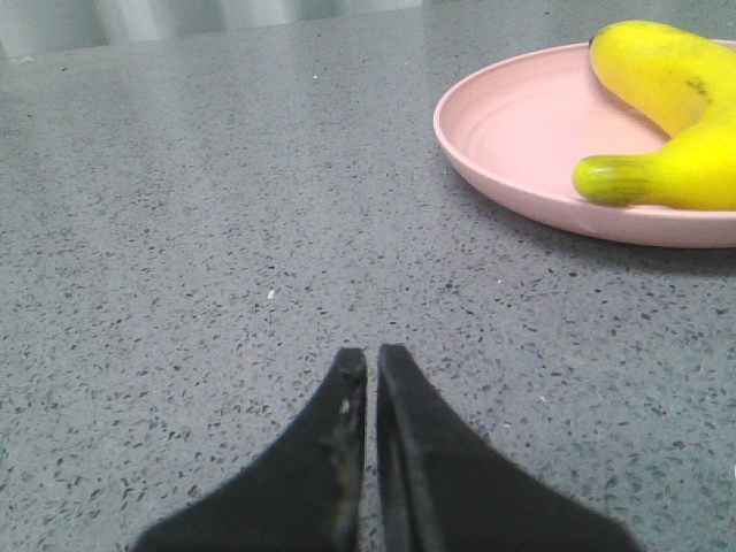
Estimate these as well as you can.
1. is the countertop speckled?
Yes, the countertop has a speckled surface.
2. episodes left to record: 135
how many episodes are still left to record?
135 episodes
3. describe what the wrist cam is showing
A dark two-fingered gripper is over a speckled grey counter, with a yellow banana-like object on a pink plate at the upper right.
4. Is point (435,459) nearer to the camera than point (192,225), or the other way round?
Point (435,459), by the look of it.
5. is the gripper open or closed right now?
The gripper looks closed, with its two dark fingers nearly touching.
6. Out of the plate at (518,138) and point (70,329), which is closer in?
Point (70,329) is closer.
